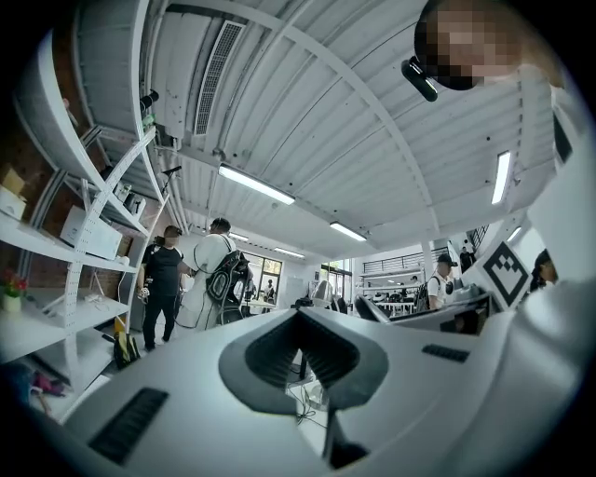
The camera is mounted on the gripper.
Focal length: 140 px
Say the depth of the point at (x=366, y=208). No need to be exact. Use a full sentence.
The photo places the point at (x=366, y=208) at a depth of 2.6 meters.
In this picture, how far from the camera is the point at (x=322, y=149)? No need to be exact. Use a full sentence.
The point at (x=322, y=149) sits 1.6 meters from the camera.
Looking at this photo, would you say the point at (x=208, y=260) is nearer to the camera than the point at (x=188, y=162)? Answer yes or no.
yes
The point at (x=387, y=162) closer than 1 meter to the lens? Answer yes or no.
no
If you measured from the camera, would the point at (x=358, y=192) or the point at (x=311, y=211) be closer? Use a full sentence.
Comparing the point at (x=358, y=192) with the point at (x=311, y=211), the nearer to the camera is the point at (x=358, y=192).
